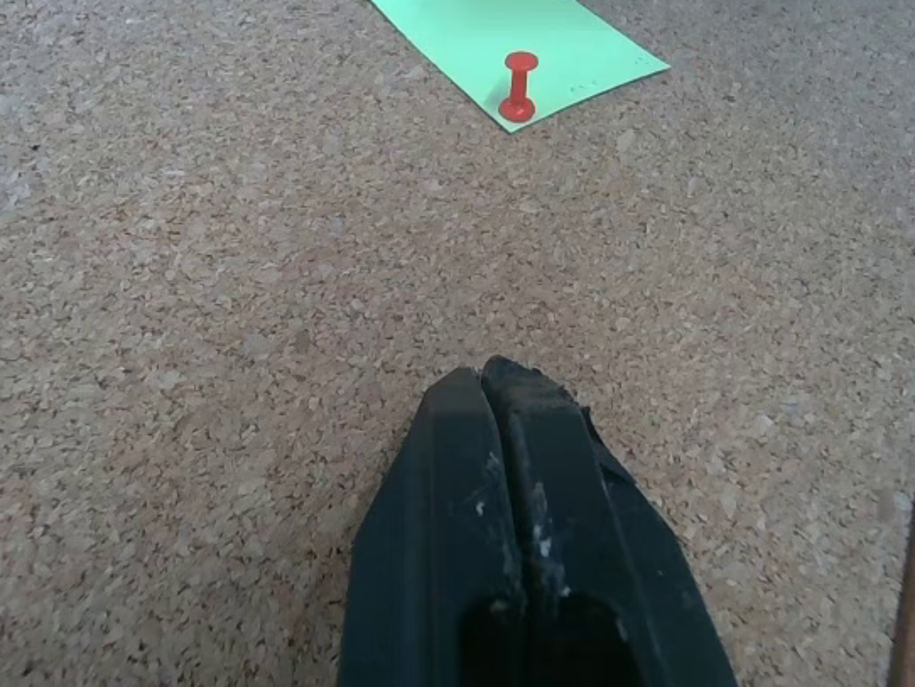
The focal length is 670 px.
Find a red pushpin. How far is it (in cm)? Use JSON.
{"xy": [519, 85], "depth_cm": 14.2}
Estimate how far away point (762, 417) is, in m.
0.109
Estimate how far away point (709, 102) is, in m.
0.156
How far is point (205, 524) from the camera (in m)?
0.090
